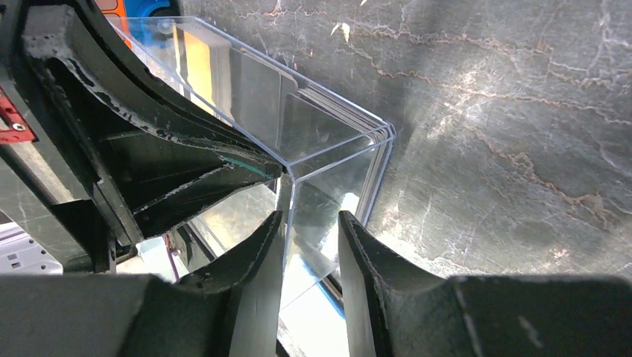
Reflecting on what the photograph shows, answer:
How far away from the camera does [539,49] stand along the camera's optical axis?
9.8cm

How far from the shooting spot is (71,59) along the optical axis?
0.271 ft

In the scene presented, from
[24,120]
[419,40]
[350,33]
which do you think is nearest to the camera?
[24,120]

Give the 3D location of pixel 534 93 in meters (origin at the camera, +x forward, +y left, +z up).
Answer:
(0.103, -0.071, 0.028)

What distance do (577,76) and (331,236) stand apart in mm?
126

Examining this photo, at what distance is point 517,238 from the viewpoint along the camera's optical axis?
0.123 m

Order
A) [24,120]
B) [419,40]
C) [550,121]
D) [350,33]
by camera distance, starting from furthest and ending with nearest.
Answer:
[350,33]
[419,40]
[550,121]
[24,120]

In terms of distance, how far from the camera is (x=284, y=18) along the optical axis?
175mm

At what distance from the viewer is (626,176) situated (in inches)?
3.69

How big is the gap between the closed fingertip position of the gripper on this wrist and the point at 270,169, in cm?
3.6

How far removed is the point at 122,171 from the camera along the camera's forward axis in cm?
13.3

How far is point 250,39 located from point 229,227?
209 mm

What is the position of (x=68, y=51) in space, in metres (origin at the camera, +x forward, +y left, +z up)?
(0.082, 0.063, 0.033)

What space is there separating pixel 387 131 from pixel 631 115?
0.081 m

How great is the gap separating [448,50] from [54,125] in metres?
0.130

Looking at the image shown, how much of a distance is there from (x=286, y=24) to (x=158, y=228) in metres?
0.126

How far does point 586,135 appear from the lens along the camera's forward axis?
3.83 inches

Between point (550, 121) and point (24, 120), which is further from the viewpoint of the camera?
point (550, 121)

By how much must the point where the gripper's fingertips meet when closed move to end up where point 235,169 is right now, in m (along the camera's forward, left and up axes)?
(0.012, 0.039, 0.022)

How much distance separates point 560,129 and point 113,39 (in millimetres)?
156

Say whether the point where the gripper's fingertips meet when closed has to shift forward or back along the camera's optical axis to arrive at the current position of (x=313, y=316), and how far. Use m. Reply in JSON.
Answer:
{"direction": "forward", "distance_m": 0.124}

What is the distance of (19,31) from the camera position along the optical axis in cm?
8.1

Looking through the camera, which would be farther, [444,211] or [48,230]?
[444,211]

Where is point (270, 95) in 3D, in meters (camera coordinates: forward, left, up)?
(0.184, 0.025, 0.048)

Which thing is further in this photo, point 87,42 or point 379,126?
point 379,126

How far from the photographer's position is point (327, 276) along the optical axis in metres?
0.227

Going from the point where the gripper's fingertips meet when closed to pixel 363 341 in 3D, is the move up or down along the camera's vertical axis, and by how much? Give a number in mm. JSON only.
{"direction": "down", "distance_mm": 20}
